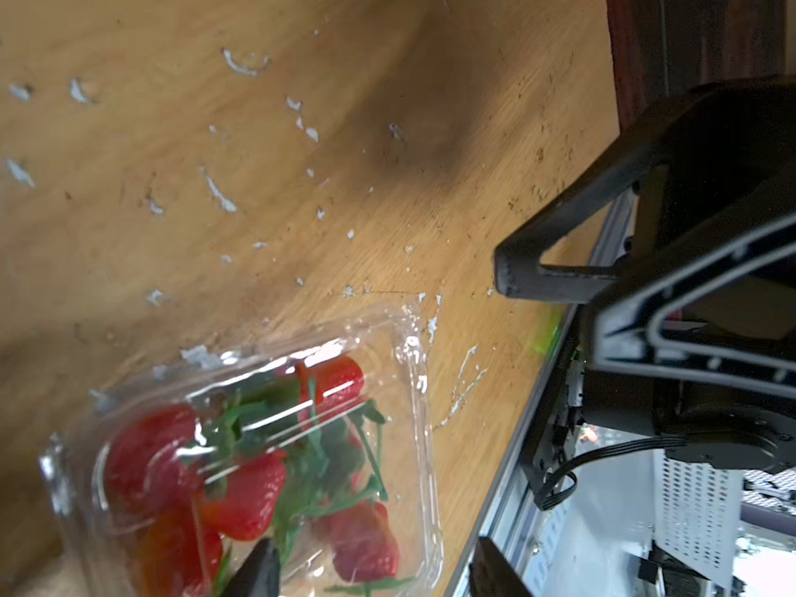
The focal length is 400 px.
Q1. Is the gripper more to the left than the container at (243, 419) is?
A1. nope

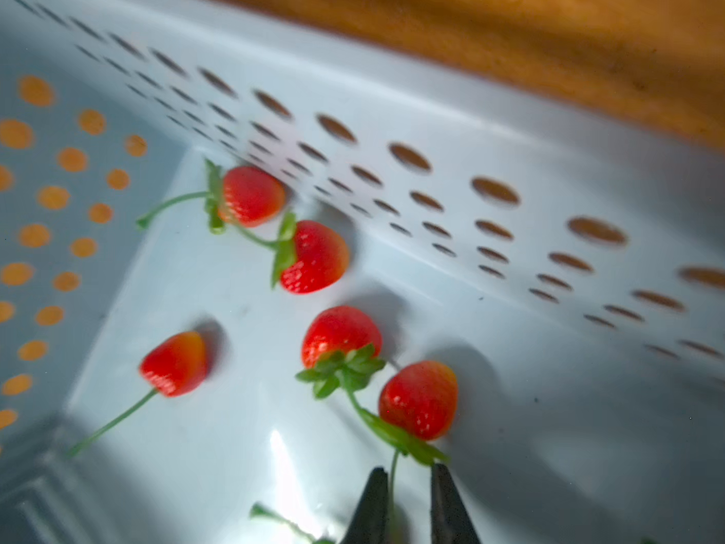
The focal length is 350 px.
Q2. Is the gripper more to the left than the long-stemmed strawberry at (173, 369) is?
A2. nope

